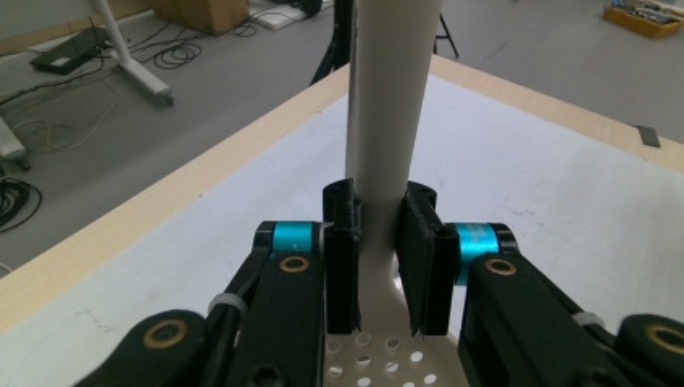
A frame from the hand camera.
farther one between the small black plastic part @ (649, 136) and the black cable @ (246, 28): black cable
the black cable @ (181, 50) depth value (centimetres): 187.3
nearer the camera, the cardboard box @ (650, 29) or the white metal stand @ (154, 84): white metal stand
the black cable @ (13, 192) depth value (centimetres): 119.1
